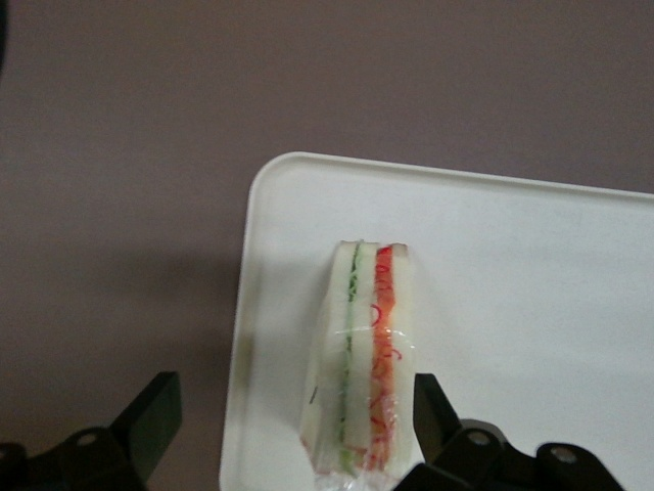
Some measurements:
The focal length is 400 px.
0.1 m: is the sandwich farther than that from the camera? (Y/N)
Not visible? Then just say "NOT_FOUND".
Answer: Y
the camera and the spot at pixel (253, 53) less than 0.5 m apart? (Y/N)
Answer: Y
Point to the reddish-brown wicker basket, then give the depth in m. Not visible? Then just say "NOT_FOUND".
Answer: NOT_FOUND
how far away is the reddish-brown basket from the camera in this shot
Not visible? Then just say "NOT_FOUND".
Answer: NOT_FOUND
